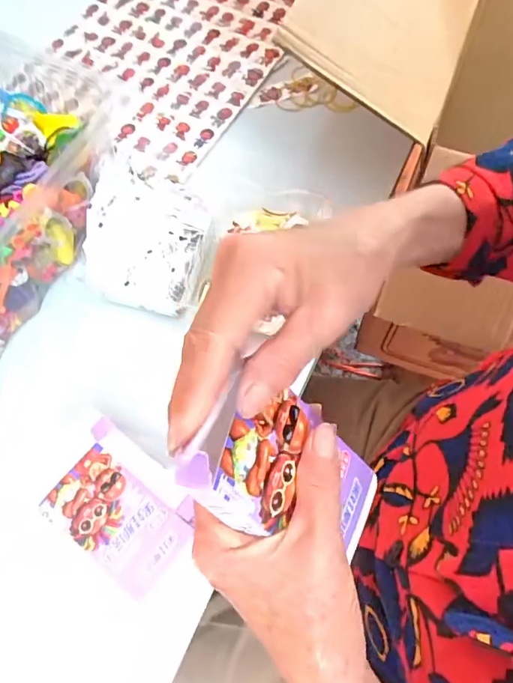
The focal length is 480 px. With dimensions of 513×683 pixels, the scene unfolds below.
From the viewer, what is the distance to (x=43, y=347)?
44.7cm

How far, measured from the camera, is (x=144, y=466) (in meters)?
0.400

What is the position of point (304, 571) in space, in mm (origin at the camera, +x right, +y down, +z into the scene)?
(21, 101, 208)

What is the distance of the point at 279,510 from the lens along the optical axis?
0.703 feet

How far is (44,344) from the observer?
1.468 feet

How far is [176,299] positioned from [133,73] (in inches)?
13.78

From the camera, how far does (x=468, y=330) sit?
458 millimetres

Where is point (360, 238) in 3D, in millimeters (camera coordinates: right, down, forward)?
(49, -48, 223)

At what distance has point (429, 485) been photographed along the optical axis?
31.4cm

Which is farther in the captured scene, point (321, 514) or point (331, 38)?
point (331, 38)

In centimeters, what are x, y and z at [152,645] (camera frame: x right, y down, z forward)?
(-9.8, 28.8, 45.0)

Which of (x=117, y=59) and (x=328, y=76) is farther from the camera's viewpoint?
(x=117, y=59)

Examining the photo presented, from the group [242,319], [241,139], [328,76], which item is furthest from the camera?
[241,139]

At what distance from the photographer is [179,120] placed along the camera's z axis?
23.25 inches

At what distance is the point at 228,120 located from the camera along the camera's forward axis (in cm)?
58.9

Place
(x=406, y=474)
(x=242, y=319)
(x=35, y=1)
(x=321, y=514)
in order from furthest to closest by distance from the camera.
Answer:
(x=35, y=1) → (x=406, y=474) → (x=321, y=514) → (x=242, y=319)

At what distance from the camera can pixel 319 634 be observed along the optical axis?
0.201 meters

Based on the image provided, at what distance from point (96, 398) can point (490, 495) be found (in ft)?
1.111

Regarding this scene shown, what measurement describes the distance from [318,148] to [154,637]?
564mm

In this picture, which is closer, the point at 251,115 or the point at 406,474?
the point at 406,474

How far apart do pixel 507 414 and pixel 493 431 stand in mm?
14

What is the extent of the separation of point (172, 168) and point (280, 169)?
0.129 m

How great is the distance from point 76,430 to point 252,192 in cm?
31.6
